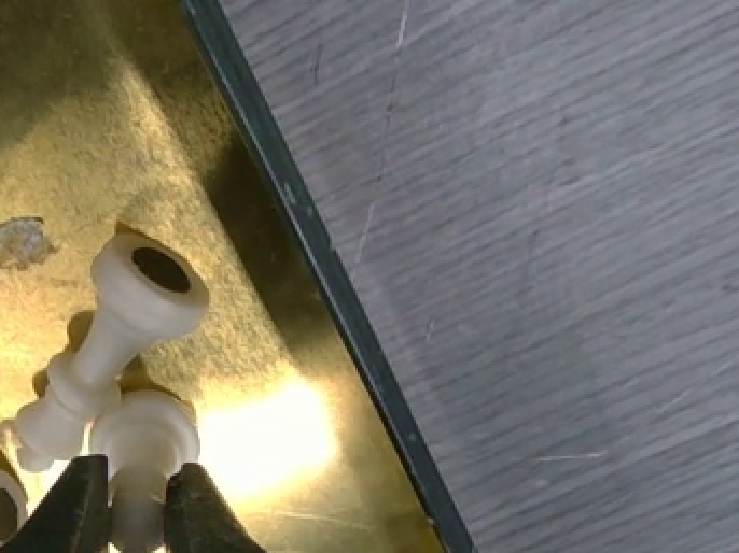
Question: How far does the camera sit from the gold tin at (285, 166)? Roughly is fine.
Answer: The camera is 0.15 meters from the gold tin at (285, 166).

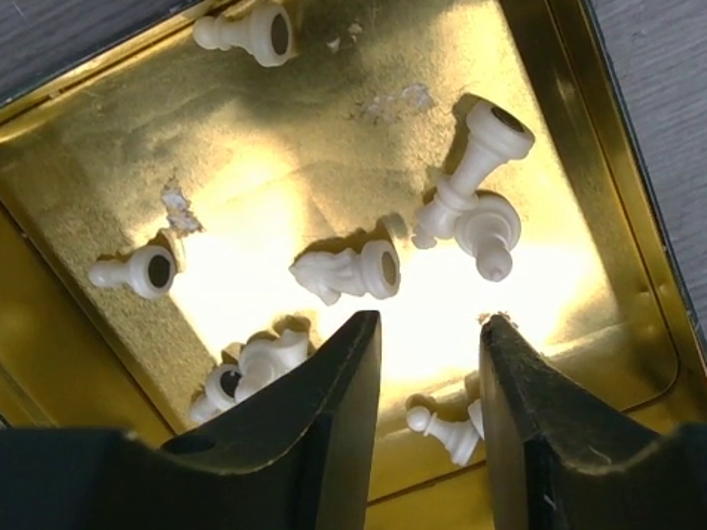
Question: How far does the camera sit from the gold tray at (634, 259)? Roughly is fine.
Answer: The camera is 0.19 meters from the gold tray at (634, 259).

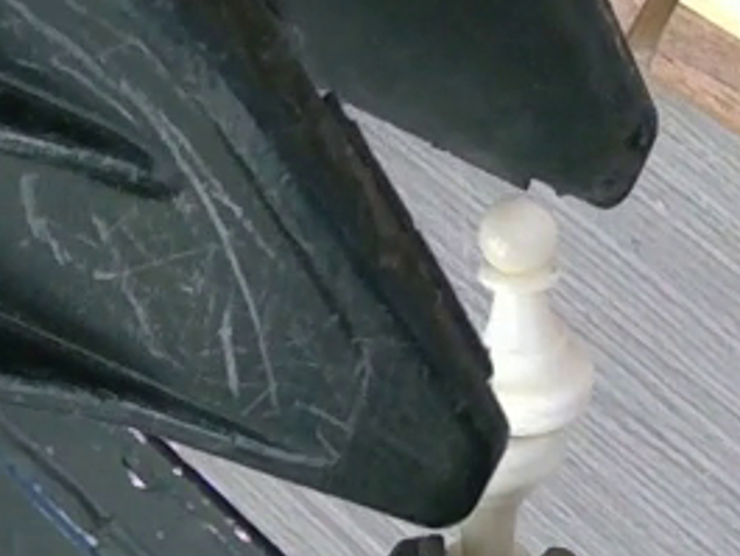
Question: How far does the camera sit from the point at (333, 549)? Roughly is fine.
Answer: The camera is 0.39 meters from the point at (333, 549).

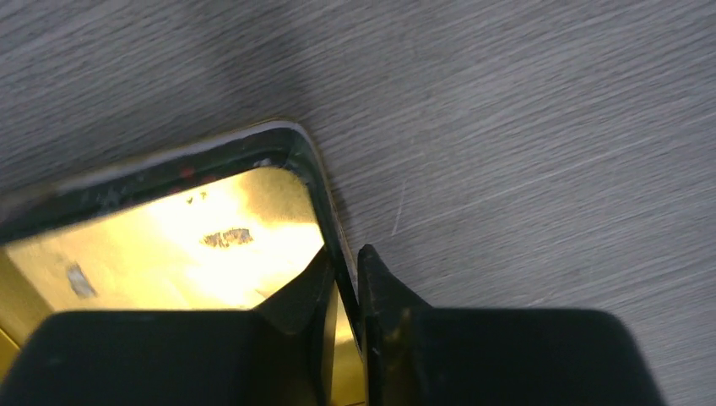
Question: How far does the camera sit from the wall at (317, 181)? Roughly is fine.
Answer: The camera is 0.15 meters from the wall at (317, 181).

